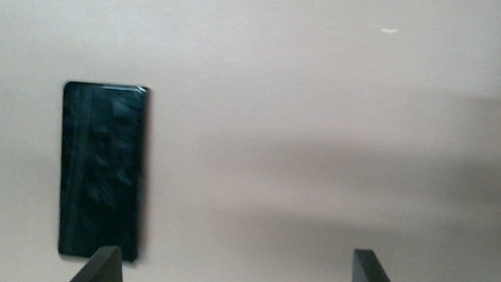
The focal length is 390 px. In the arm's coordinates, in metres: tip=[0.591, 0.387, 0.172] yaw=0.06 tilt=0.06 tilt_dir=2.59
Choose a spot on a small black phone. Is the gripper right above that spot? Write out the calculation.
Small black phone: at (105, 114)
Going straight down, the gripper lands at: (263, 168)
Error right in the image: about -0.135 m
Error up in the image: about 0.048 m
Image right, in the arm's axes = (cos(yaw), sin(yaw)) = (cos(0.06), sin(0.06)) = (0.998, 0.060)
Image up, in the arm's axes = (-sin(yaw), cos(yaw)) = (-0.060, 0.998)
Move = error right * image right + error up * image up = -0.135 * (0.998, 0.060) + 0.048 * (-0.060, 0.998) = (-0.138, 0.040) m
Target = tip + move = (0.591, 0.387) + (-0.138, 0.040) = (0.453, 0.427) m
Length of the move = sqrt((-0.138)^2 + 0.040^2) = 0.144 m
Lined up (within 0.02 m)? 0.144 >= 0.02, so no
